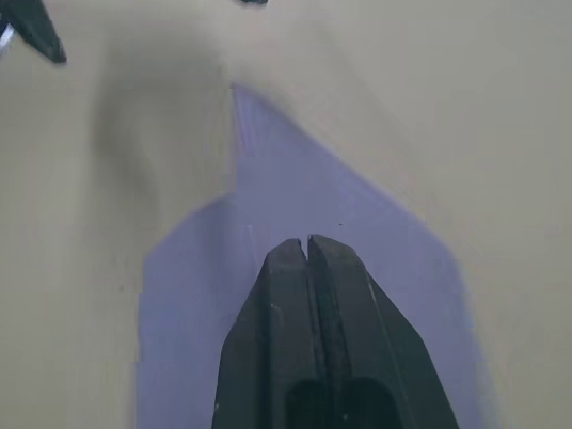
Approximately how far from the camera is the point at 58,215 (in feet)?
0.490

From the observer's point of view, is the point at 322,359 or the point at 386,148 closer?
the point at 322,359

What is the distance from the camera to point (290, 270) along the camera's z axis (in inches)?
3.07

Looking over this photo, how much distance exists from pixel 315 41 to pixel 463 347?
0.564 ft

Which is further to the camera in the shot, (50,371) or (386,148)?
(386,148)

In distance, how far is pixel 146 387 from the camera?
0.113 metres

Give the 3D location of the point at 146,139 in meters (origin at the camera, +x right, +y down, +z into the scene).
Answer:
(-0.059, -0.032, 0.174)

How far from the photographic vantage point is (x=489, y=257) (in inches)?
5.34

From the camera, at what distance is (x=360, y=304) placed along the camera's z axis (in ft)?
0.224

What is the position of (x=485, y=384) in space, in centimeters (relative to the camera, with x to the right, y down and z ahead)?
(5.2, 4.4, 11.1)

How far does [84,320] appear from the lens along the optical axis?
0.125 m

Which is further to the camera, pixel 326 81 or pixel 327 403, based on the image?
pixel 326 81

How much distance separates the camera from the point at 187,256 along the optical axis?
0.450ft

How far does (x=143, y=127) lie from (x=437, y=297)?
0.441 feet

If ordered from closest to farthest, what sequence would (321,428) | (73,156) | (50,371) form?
(321,428), (50,371), (73,156)

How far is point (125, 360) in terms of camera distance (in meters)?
0.118

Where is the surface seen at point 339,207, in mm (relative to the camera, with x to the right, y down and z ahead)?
(19, -2, 148)

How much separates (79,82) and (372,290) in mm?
189

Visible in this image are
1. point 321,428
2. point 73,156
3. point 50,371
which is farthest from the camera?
point 73,156

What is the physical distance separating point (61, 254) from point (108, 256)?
0.64 inches

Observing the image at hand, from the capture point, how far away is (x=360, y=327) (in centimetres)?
6.5

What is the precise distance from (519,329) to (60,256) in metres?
0.144

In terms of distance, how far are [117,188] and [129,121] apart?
0.130 ft
